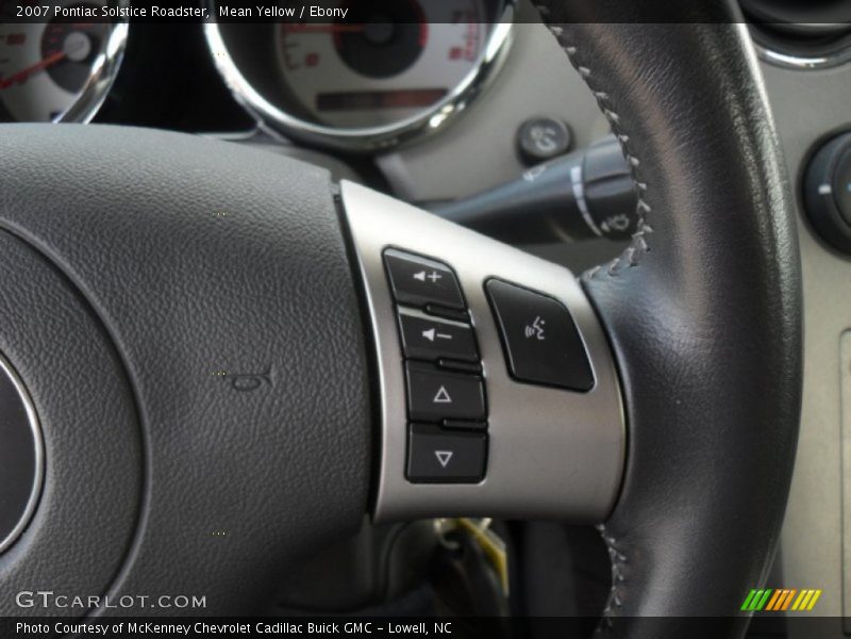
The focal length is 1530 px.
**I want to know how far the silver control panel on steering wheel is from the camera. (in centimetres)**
33.7 cm, roughly.

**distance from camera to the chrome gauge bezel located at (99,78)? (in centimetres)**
The chrome gauge bezel located at (99,78) sits about 57.5 cm away.

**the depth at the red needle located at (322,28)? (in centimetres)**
I'd say 62.6 cm.

